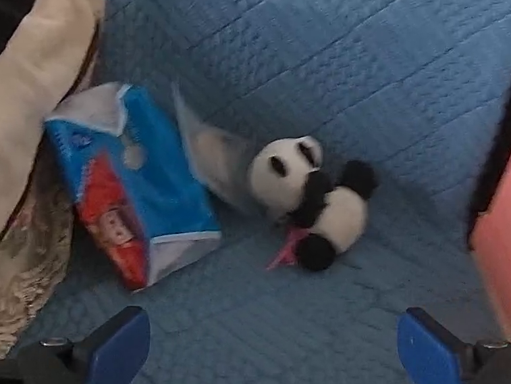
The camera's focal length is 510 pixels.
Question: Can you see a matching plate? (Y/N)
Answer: N

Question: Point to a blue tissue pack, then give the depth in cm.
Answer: (134, 186), 36.4 centimetres

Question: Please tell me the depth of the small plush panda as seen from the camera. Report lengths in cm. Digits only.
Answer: 39.2

